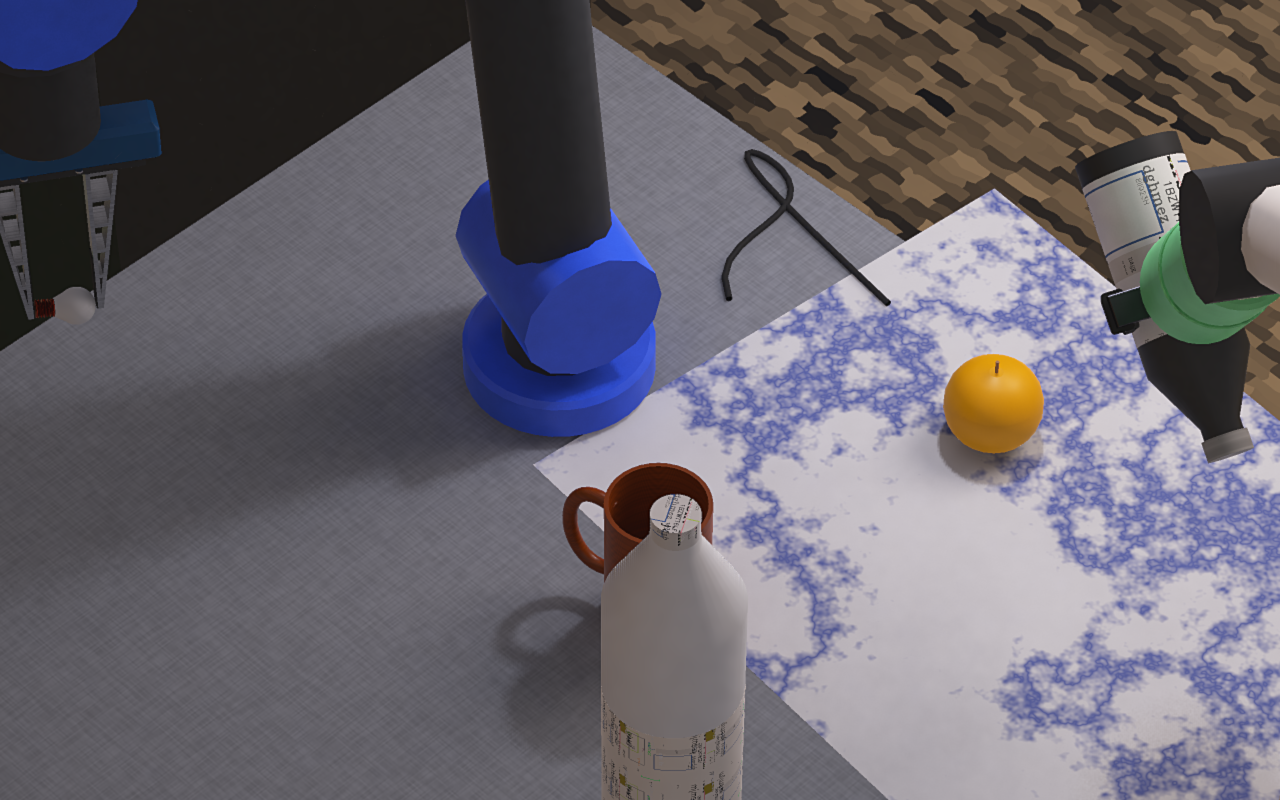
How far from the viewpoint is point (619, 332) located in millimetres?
2943

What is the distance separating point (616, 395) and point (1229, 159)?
1690 mm

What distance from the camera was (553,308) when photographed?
9.494 feet

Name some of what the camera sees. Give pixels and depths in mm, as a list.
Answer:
- bottle [673, 665]: 2564 mm

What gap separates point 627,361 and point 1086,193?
1.384 feet

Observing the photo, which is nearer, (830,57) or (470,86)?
(470,86)

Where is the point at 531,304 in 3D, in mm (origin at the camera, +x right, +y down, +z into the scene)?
(-72, -64, 2890)

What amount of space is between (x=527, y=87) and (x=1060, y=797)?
56.8 centimetres

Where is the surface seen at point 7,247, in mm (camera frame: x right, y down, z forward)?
(-394, -95, 2701)

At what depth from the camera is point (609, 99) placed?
3214 millimetres

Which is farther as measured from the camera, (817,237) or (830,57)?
(830,57)

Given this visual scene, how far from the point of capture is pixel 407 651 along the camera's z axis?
2.859m

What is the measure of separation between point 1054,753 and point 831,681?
0.505ft

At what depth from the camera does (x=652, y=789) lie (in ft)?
8.711

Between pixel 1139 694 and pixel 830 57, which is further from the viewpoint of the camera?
pixel 830 57

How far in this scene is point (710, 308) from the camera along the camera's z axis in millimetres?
3070

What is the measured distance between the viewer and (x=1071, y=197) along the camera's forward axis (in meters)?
4.481

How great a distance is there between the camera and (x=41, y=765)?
2.794 m
